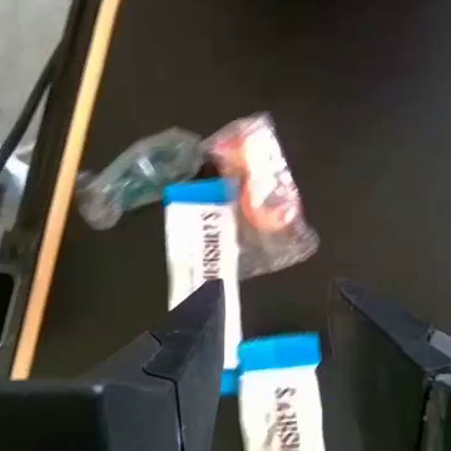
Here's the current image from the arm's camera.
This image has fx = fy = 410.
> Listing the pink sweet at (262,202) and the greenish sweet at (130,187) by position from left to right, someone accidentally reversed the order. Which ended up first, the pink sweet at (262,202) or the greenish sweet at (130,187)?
the pink sweet
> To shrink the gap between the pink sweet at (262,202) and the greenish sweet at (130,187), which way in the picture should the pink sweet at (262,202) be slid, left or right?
left
